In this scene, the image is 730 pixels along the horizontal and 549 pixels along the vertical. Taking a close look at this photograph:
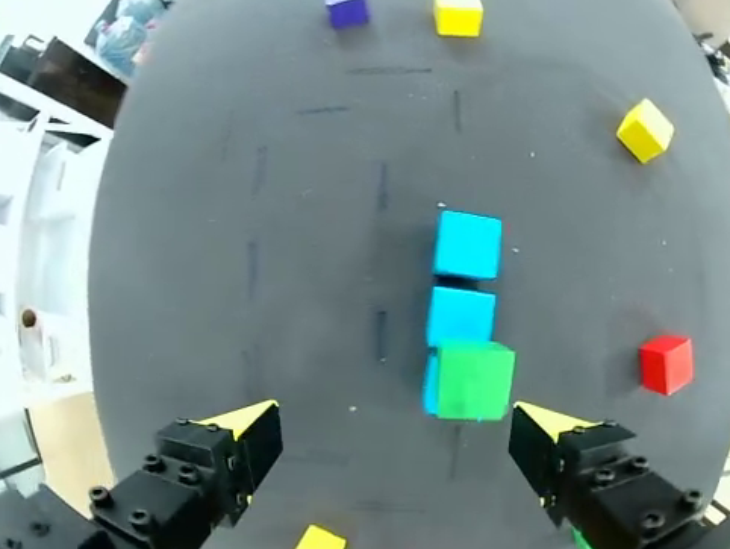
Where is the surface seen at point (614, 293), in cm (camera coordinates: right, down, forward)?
(16.0, 1.0, 16.0)

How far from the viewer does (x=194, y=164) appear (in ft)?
0.700

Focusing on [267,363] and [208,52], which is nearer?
[267,363]

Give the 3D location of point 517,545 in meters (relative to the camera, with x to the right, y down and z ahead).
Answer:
(0.110, 0.205, 0.155)

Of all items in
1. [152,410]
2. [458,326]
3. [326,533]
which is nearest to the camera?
[458,326]

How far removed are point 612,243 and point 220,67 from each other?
33.9 centimetres

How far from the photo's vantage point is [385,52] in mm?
195

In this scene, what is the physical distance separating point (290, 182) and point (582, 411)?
244 mm

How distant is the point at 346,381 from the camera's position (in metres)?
0.185

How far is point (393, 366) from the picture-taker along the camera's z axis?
181mm

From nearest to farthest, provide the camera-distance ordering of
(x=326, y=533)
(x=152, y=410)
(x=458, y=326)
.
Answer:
1. (x=458, y=326)
2. (x=326, y=533)
3. (x=152, y=410)

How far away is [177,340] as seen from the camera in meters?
0.206

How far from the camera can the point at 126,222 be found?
0.223 m

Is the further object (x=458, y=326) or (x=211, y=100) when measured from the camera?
(x=211, y=100)

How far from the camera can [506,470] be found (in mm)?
164

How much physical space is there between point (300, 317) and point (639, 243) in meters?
0.234

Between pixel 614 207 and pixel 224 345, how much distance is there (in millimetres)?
281

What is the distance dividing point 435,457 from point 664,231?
0.230 m

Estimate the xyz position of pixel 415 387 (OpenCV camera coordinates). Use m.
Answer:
(0.029, 0.067, 0.178)

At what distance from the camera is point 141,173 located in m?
0.224

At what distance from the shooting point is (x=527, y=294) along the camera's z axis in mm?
170

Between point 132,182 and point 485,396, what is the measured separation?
12.37 inches

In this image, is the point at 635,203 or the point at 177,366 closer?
the point at 635,203
